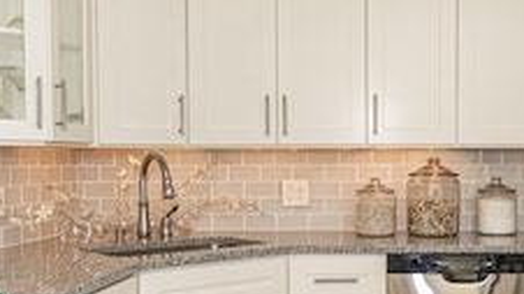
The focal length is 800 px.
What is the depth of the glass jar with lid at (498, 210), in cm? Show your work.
Edges: (496, 177), (496, 237)
Physical size ≈ 26.0 cm
Size in pixels = 237 - 177 = 60 px
Depth = focal length * physical size / size in pixels = 800 * 26.0 / 60 = 346.7 cm
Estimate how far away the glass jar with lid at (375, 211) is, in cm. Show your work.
Edges: (375, 177), (375, 238)
Physical size ≈ 26.6 cm
Size in pixels = 238 - 177 = 61 px
Depth = focal length * physical size / size in pixels = 800 * 26.6 / 61 = 348.9 cm
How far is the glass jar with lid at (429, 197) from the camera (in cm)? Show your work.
Edges: (433, 156), (433, 238)
Physical size ≈ 36.2 cm
Size in pixels = 238 - 156 = 82 px
Depth = focal length * physical size / size in pixels = 800 * 36.2 / 82 = 353.2 cm
